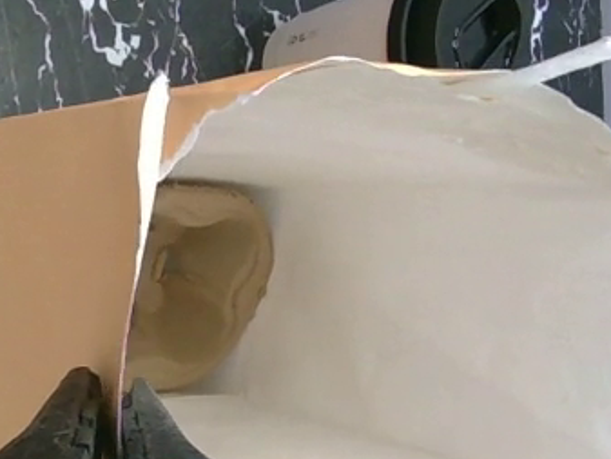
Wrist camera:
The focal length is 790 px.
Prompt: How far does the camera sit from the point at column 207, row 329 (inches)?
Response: Around 12.9in.

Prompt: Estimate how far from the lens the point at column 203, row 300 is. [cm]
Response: Around 32.8cm.

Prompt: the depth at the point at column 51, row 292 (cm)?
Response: Around 14.4cm.

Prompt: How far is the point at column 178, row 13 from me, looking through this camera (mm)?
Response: Around 441mm.

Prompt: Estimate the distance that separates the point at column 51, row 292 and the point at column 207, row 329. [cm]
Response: Around 18.6cm.

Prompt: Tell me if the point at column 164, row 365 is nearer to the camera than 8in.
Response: No.

